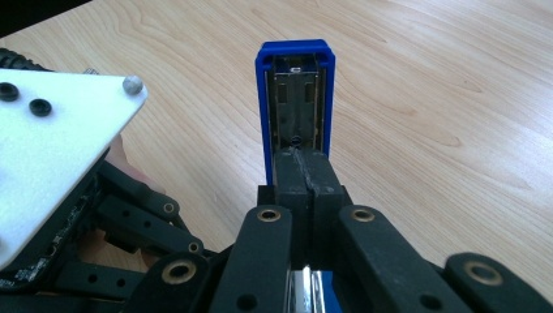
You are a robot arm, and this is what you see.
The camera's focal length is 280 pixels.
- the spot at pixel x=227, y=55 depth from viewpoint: 284 mm
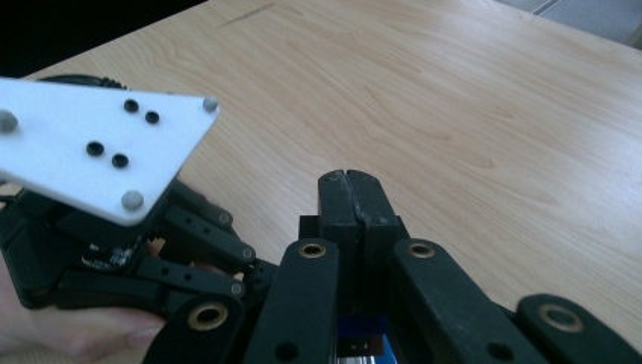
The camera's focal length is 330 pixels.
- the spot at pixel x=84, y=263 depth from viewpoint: 123 mm
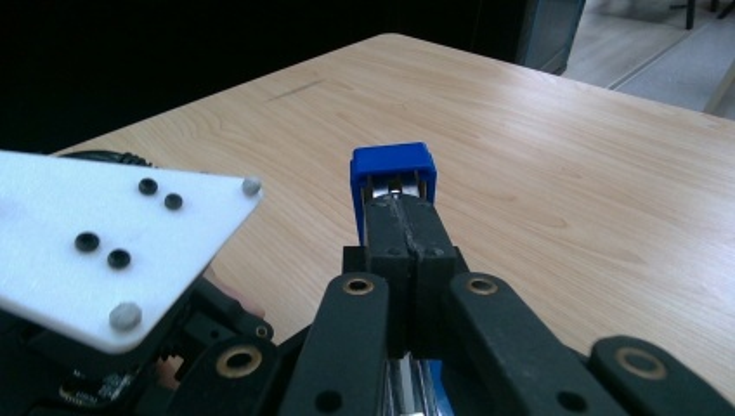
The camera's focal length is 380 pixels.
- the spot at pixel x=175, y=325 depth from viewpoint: 132 mm
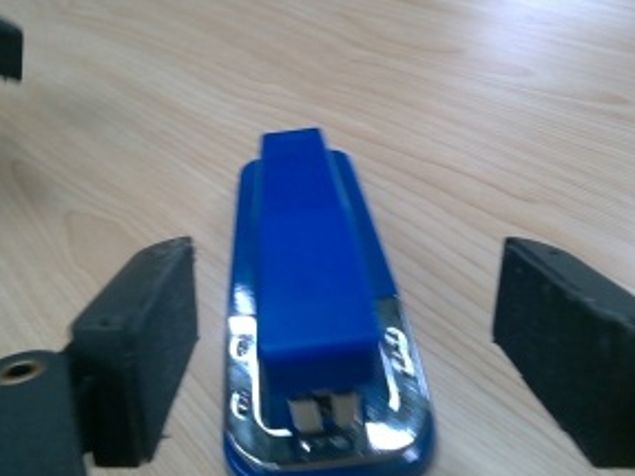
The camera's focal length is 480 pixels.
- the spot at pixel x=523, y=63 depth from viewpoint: 271 mm
